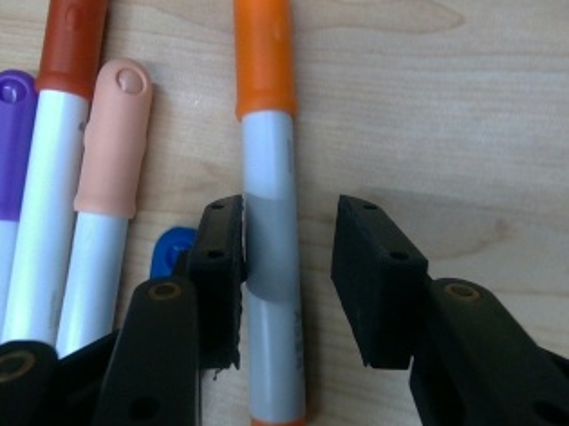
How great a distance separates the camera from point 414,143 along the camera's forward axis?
0.116 metres

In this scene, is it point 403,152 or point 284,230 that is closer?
point 284,230

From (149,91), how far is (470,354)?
105 mm

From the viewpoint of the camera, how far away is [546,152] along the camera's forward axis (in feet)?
0.372

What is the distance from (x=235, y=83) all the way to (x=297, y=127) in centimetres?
2.4

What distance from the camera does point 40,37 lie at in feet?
0.423

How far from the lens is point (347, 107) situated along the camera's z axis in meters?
0.119

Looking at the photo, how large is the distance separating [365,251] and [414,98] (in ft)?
0.202

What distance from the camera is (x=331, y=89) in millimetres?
119

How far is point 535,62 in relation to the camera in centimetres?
11.5

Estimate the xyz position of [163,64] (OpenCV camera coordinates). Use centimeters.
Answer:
(-3.9, -4.9, 12.4)

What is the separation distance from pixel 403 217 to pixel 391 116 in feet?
0.098

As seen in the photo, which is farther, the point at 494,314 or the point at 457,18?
the point at 457,18

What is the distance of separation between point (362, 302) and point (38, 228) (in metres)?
0.093

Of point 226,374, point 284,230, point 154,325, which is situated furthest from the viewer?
point 226,374

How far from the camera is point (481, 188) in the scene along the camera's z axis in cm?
11.4

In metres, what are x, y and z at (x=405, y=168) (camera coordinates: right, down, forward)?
(0.034, -0.013, 0.116)

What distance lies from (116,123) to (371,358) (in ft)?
0.295

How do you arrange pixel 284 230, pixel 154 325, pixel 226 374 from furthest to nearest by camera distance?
pixel 226 374 → pixel 284 230 → pixel 154 325

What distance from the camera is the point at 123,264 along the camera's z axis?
0.395 ft

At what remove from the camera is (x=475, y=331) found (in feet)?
0.202

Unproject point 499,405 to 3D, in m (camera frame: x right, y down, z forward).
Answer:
(0.026, 0.023, 0.050)
